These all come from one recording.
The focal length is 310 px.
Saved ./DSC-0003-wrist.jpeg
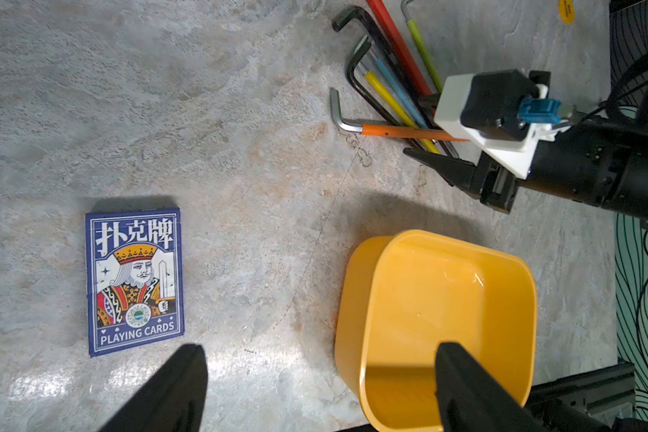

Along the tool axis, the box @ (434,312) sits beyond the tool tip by 20.0 cm.
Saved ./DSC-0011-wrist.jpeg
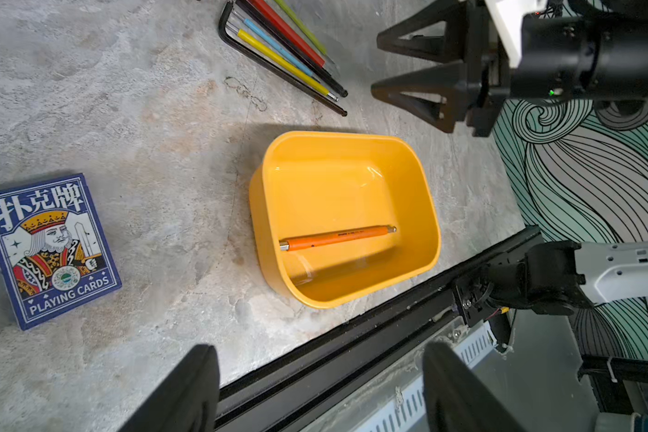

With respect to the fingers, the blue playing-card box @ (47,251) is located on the left.
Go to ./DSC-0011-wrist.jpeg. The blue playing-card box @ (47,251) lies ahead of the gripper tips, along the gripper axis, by 11.2 cm.
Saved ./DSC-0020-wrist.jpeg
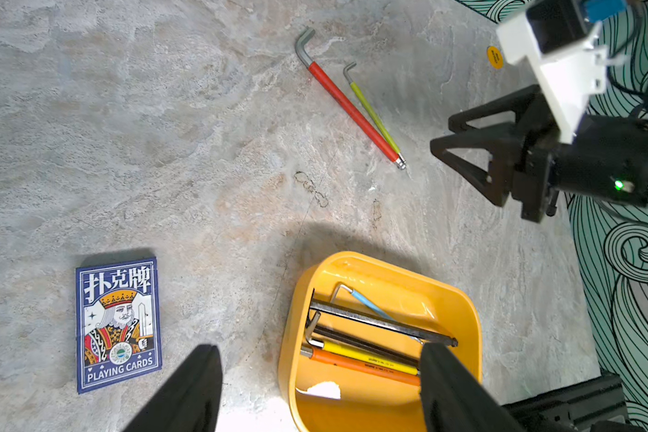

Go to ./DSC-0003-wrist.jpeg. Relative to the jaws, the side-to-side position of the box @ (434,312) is 13.6 cm to the right.
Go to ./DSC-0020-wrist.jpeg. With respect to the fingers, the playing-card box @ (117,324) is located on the left.
